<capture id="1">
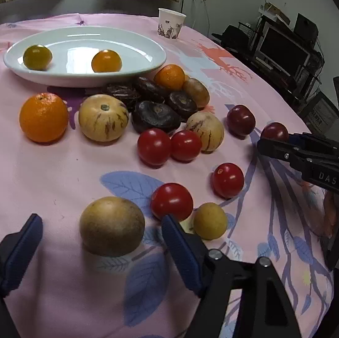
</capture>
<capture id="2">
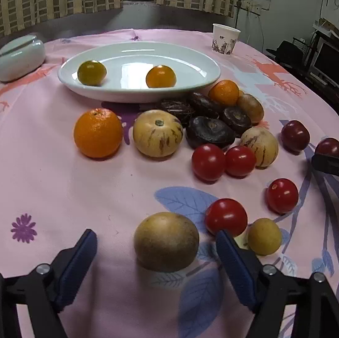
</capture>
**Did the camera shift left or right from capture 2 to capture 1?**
right

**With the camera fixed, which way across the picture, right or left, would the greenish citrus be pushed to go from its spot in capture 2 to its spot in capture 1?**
left

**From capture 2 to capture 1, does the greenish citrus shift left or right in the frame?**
left

